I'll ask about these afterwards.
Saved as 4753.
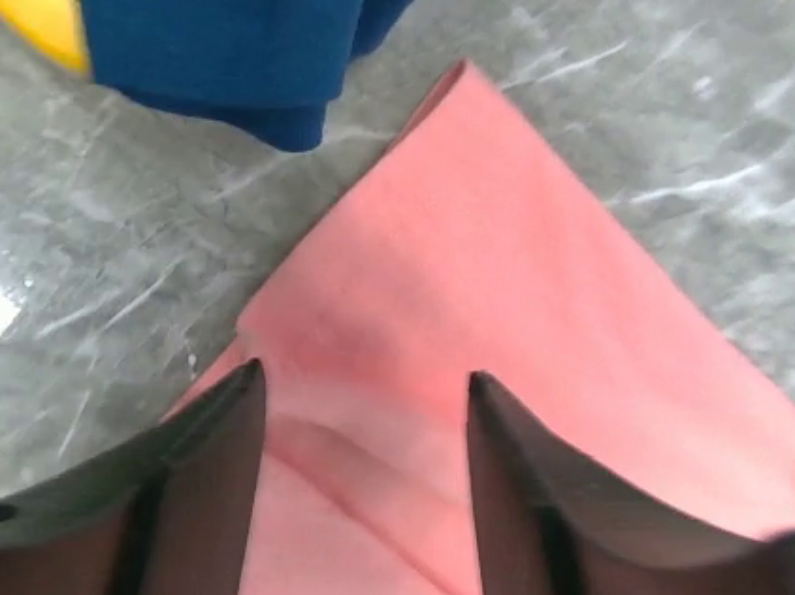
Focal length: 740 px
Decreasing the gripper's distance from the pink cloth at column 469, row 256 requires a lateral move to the right.
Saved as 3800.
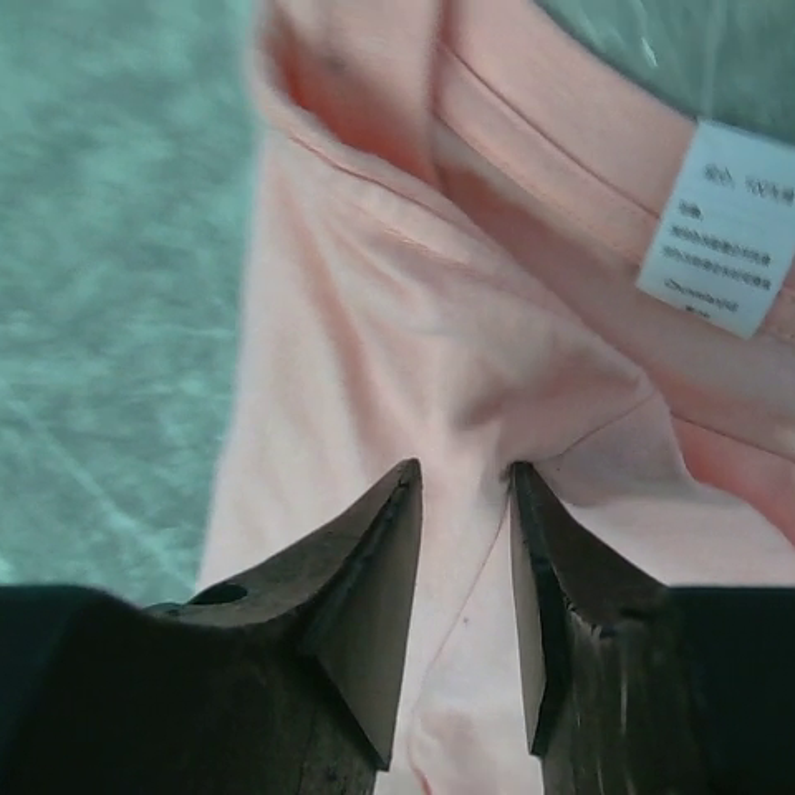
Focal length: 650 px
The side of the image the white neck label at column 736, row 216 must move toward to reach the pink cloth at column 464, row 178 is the left.
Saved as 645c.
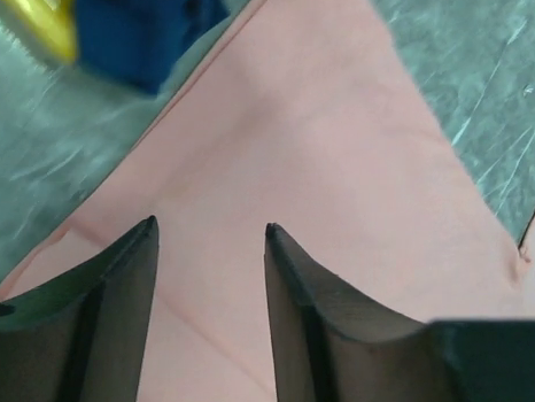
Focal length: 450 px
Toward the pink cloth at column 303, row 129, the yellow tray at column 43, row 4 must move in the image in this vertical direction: down.
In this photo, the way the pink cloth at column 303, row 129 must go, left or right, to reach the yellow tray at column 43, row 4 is left.
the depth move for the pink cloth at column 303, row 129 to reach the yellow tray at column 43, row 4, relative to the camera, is closer
